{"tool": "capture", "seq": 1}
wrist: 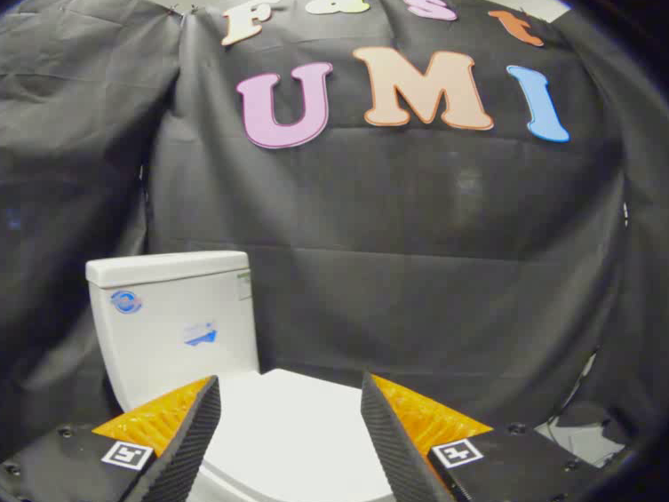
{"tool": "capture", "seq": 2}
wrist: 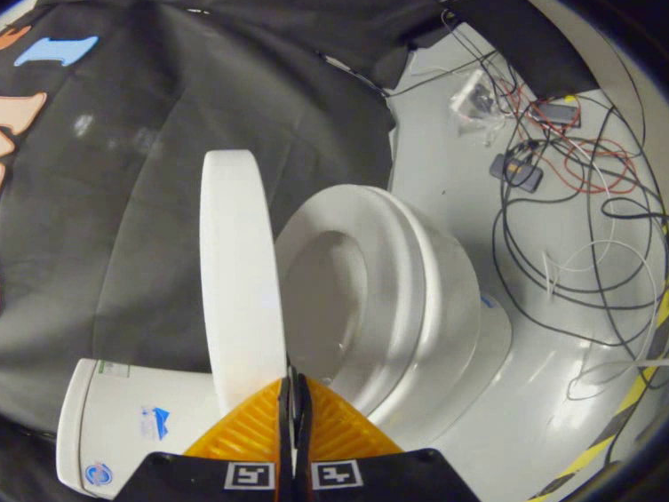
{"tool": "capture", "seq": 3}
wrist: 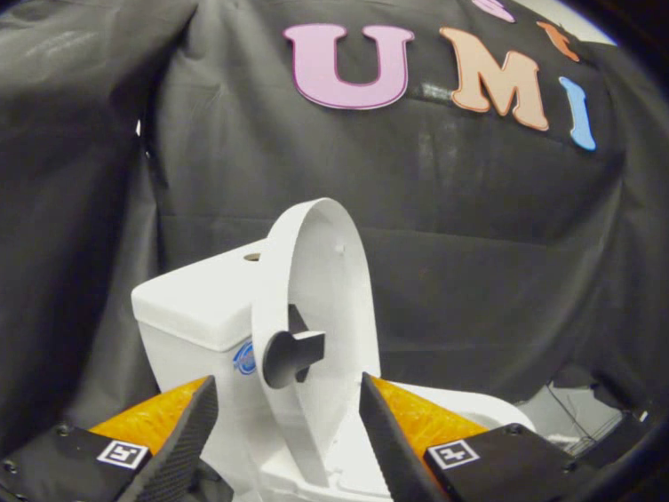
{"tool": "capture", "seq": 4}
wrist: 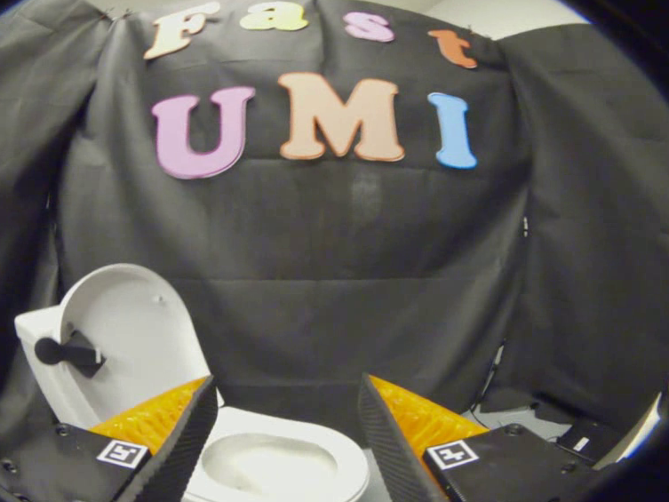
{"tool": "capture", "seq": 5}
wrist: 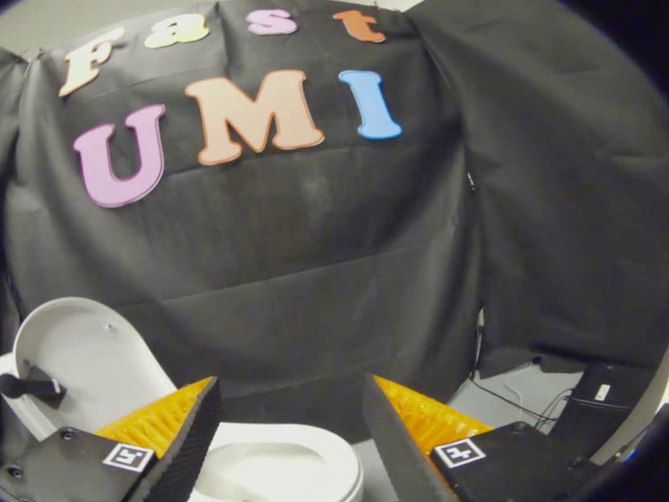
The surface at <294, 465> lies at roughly 378 millimetres from the camera.
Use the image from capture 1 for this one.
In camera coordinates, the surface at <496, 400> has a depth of 647 millimetres.
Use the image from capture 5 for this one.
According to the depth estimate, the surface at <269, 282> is 746 millimetres from the camera.
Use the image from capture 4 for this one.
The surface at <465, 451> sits 66 millimetres from the camera.
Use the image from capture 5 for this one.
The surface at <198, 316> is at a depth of 681 millimetres.
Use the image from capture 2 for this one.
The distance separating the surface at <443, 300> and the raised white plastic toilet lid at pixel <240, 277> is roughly 142 millimetres.
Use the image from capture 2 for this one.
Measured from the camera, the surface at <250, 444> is 78 millimetres away.
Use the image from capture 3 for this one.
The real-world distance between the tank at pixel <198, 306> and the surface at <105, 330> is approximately 345 millimetres.
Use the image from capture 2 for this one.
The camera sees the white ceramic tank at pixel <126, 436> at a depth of 243 millimetres.
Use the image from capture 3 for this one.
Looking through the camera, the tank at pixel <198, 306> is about 210 millimetres away.
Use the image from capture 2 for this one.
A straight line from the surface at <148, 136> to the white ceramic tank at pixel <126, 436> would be 713 millimetres long.
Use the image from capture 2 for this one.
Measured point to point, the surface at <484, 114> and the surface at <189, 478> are 788 millimetres apart.
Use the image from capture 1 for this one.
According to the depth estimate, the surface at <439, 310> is 698 millimetres from the camera.
